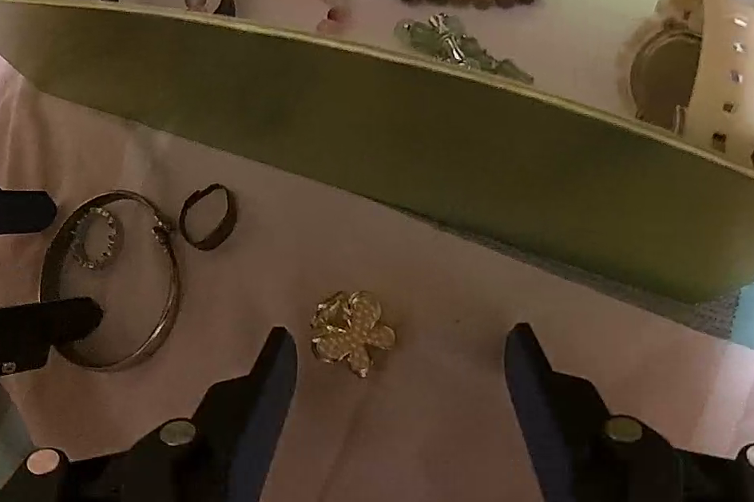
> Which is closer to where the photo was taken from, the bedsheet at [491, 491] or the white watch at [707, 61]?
the white watch
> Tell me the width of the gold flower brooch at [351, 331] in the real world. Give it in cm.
2.1cm
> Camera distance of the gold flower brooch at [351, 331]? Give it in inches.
5.1in
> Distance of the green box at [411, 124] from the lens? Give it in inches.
3.6in
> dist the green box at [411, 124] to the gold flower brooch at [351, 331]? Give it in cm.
6.3cm
